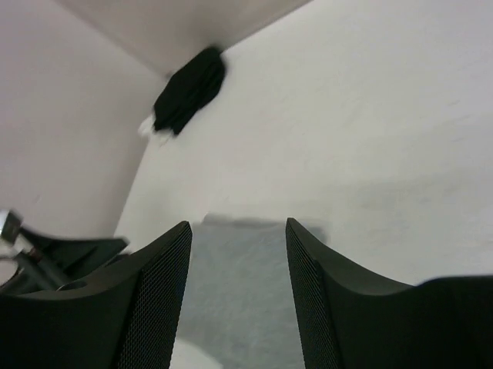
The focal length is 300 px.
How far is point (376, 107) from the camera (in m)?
0.342
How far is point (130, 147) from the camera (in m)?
0.838
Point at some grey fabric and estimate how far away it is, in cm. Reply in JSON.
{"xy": [239, 314], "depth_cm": 36.6}
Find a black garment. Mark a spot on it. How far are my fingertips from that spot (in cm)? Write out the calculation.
Where the fingertips would meet: at (237, 226), depth ≈ 14.9 cm
Black garment: at (192, 88), depth ≈ 64.8 cm
Ahead = object depth - fingertip depth = 64.8 - 14.9 = 49.9 cm
Right of the fingertips ≈ -11.3 cm
Down from the fingertips ≈ -23.2 cm
Distance = √(ahead² + right² + down²) = √(49.9² + (-11.3)² + (-23.2)²) = 56.2 cm
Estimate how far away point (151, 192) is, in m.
0.671
